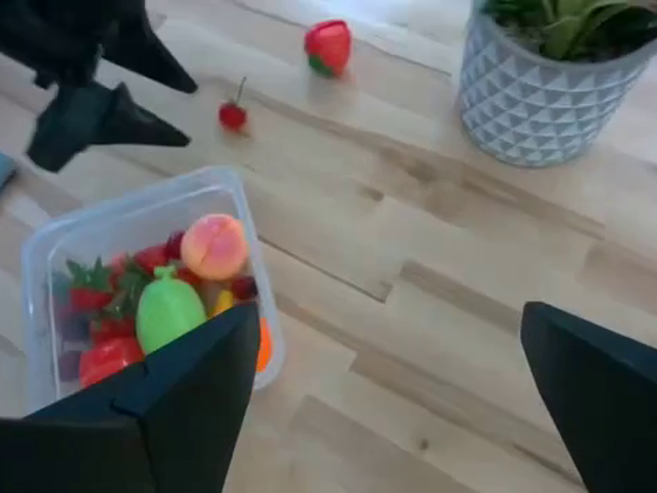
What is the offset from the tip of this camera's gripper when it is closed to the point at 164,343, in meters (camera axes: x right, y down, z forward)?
(-0.130, 0.048, 0.205)

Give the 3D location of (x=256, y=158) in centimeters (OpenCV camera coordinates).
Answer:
(-6.7, -8.3, 42.4)

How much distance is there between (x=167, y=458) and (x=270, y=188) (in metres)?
0.357

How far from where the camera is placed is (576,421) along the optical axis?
82mm

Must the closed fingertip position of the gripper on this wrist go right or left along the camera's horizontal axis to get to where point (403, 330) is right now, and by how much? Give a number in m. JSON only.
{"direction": "right", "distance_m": 0.041}

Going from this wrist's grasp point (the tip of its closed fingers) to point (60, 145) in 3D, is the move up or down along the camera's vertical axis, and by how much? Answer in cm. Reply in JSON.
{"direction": "up", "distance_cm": 8.1}

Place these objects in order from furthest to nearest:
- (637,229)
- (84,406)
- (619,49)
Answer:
1. (637,229)
2. (619,49)
3. (84,406)

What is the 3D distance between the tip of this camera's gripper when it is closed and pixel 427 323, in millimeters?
250

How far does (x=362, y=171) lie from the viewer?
403mm

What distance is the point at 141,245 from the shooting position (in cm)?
38.6

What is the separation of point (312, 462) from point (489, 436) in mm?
130

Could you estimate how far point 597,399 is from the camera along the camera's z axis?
0.250 feet

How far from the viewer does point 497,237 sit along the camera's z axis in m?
0.363

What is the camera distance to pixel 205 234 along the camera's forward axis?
349 mm

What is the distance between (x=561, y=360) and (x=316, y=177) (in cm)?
33.8

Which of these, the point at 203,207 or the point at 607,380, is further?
the point at 203,207

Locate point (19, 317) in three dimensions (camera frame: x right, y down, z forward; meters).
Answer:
(-0.264, 0.061, 0.399)

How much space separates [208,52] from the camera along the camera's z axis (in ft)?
1.575

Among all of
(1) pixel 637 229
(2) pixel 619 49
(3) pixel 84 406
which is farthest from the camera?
(1) pixel 637 229

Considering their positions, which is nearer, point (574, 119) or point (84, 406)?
point (84, 406)

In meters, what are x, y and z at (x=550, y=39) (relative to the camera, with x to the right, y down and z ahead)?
(0.146, -0.136, 0.278)

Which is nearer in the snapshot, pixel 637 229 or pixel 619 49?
pixel 619 49

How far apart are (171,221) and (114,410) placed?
1.088 ft

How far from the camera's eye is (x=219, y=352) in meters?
0.080

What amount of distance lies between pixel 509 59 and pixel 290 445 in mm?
315

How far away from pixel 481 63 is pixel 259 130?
0.214 meters

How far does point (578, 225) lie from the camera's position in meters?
0.356
